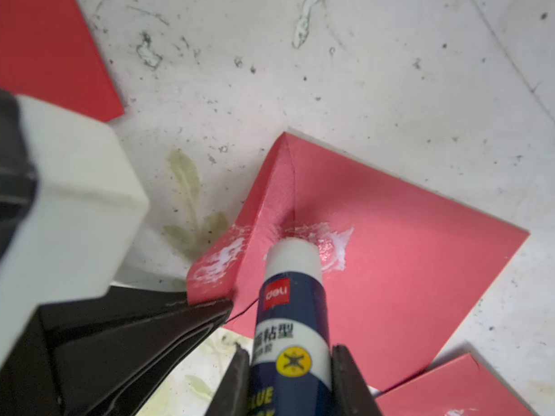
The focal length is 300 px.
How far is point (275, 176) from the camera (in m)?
0.13
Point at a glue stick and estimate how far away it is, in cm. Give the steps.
Position in the image: (291, 302)
Edge pixels: (252, 353), (330, 353)
Span in the image = 330 - 252 = 78 px
Actual span ~ 2.3 cm
Depth = focal length * actual span / span in the image = 300 * 2.3 / 78 = 8.8 cm
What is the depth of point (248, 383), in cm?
8.2
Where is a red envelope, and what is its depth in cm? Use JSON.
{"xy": [397, 255], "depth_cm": 14.1}
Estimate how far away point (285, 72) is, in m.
0.12
